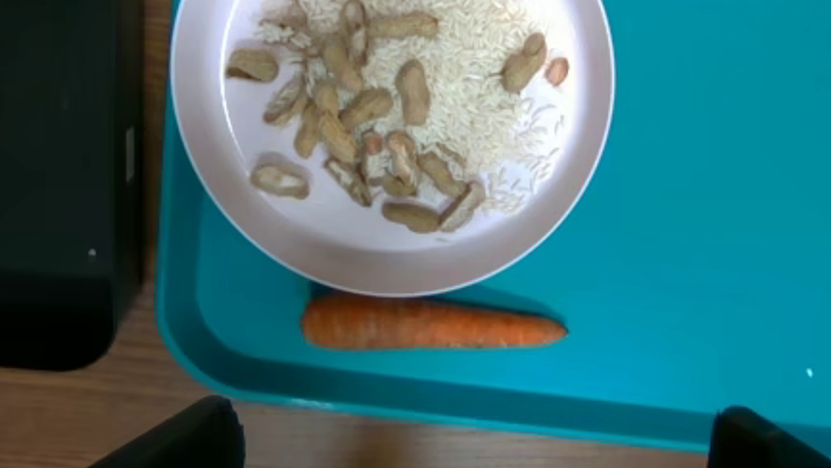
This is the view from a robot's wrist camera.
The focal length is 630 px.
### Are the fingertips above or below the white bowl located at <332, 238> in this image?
In the image, the fingertips are below the white bowl located at <332, 238>.

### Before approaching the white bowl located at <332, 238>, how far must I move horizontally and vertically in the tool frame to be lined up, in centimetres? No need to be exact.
Aligning the claw with the white bowl located at <332, 238> in the gripper's own frame takes 7 cm left and 7 cm down.

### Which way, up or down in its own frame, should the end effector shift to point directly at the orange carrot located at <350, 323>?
For pointing at the orange carrot located at <350, 323>, the required vertical shift in the end effector's frame is down.

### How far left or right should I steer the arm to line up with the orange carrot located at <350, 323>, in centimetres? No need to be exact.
Roughly 6 cm left for the orange carrot located at <350, 323>.

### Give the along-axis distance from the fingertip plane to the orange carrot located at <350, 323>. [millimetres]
163 mm ahead.

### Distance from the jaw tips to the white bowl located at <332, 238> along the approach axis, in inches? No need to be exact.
Estimated 7 in.

